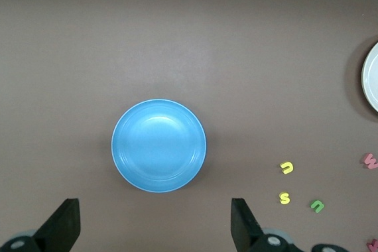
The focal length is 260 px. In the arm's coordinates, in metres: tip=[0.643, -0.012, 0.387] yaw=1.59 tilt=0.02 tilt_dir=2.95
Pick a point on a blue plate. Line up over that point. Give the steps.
Blue plate: pixel (159, 146)
Where the gripper would land: (167, 123)
Error right in the image ≈ -0.019 m
Error up in the image ≈ -0.050 m
Image right, in the arm's axes = (cos(yaw), sin(yaw)) = (cos(1.59), sin(1.59)) = (-0.019, 1.000)
Image up, in the arm's axes = (-sin(yaw), cos(yaw)) = (-1.000, -0.019)
Move = error right × image right + error up × image up = -0.019 × (-0.019, 1.000) + (-0.050) × (-1.000, -0.019) = (0.050, -0.018) m
Target = tip + move = (0.643, -0.012) + (0.050, -0.018) = (0.693, -0.030) m
Length of the move = √(0.050² + (-0.018)²) = 0.053 m
Lined up already (within 0.02 m)? 0.053 ≥ 0.02, so no
